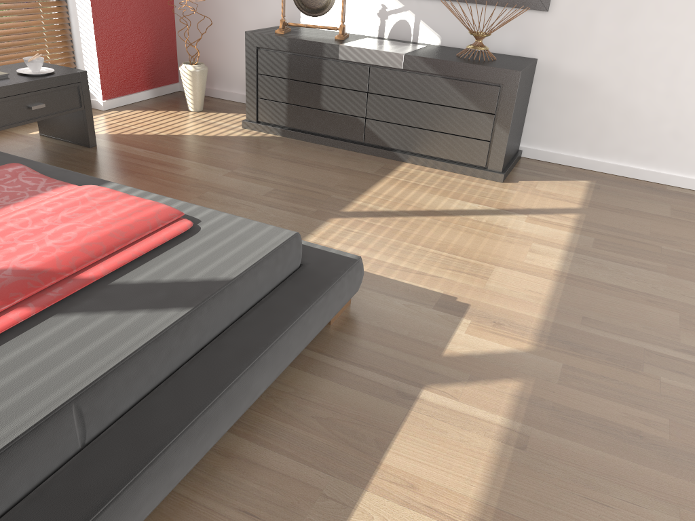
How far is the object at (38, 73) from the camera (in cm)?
315.0
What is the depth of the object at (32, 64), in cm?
313.5
